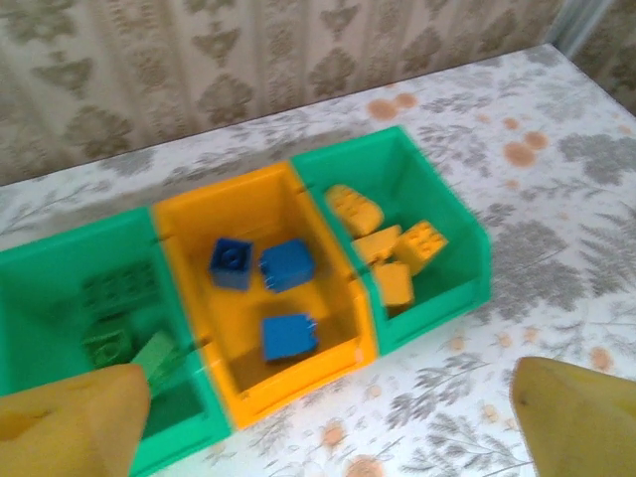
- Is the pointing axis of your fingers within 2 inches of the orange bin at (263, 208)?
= Nope.
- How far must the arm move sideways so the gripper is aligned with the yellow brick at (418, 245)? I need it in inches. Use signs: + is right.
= +3.4
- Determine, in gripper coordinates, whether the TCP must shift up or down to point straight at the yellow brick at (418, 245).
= down
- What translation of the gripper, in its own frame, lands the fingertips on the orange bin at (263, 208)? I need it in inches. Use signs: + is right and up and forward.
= (-2.3, -2.4, +10.8)
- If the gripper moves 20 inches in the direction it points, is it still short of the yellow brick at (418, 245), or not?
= Nope.
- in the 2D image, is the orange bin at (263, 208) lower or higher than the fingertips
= Higher.
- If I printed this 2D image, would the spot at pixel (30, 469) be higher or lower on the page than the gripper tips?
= Lower.
